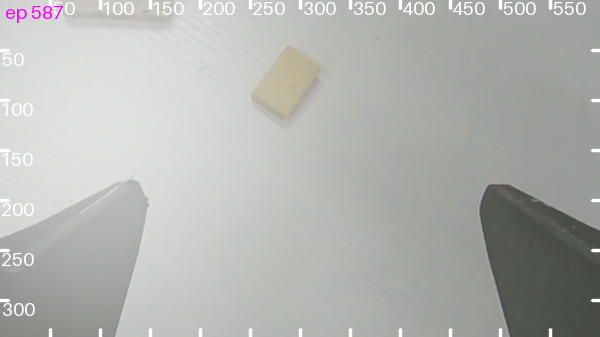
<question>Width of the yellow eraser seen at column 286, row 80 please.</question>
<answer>24 mm.</answer>
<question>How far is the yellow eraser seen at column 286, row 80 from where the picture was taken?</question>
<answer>292 mm.</answer>
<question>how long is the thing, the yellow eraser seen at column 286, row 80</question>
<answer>34 mm.</answer>
